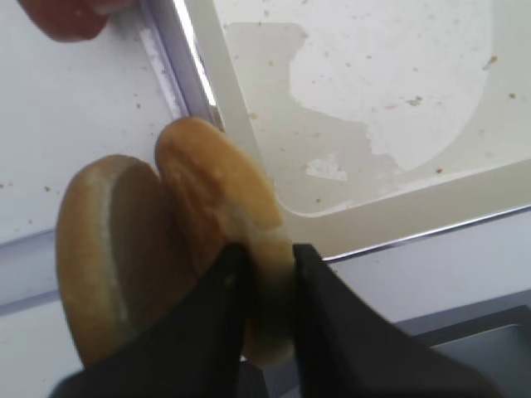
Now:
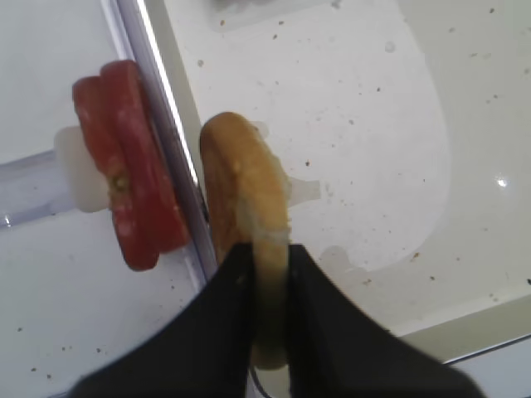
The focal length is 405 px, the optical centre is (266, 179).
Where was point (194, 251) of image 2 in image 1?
[164, 52]
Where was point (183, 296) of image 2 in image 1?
[154, 119]
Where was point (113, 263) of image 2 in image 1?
[49, 67]
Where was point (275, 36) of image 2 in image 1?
out of view
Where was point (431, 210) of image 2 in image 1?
out of view
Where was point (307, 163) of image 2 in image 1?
out of view
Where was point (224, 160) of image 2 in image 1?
moved
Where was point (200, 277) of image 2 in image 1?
[175, 92]
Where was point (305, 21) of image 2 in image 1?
out of view
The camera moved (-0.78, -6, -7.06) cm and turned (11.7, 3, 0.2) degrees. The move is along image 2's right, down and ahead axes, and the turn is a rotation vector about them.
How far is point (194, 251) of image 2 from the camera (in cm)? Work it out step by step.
Match in image 1: (164, 52)
Lens distortion: small
Corrected for the turn = (164, 52) rotated by (-11.7, -3, -0.2) degrees = (146, 138)
Disparity in y = 138 - 251 = -113 px
Pixels from centre = 138 - 179 = -41 px
Depth = (focal length * move down - pixels from centre * move ahead) / disparity = (405 * (-6) - (-41) * (-7.06)) / (-113) = (-2430 - 289.46) / (-113) = -2719.46 / (-113) = 24.1 cm
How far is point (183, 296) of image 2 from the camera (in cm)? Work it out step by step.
Match in image 1: (154, 119)
Lens distortion: small
Corrected for the turn = (154, 119) rotated by (-11.7, -3, -0.2) degrees = (132, 202)
Disparity in y = 202 - 296 = -94 px
Pixels from centre = 202 - 179 = 23 px
Depth = (focal length * move down - pixels from centre * move ahead) / disparity = (405 * (-6) - 23 * (-7.06)) / (-94) = (-2430 - (-162.38)) / (-94) = -2267.62 / (-94) = 24.1 cm
